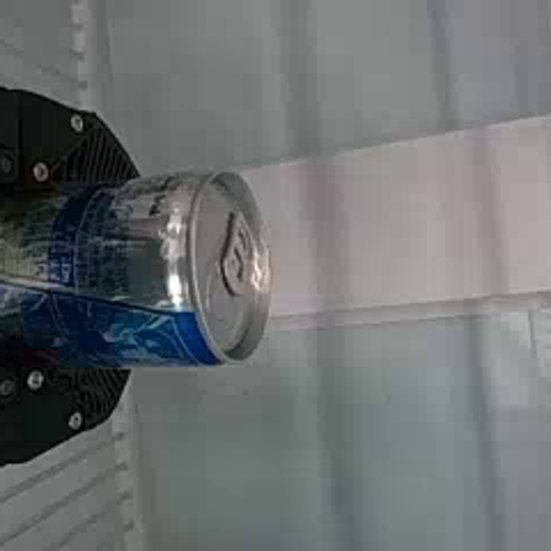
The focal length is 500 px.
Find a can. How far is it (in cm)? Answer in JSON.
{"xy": [111, 276], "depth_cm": 12.1}
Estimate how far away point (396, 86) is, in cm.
26.8
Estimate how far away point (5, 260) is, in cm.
12.9
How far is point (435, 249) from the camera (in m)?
0.248
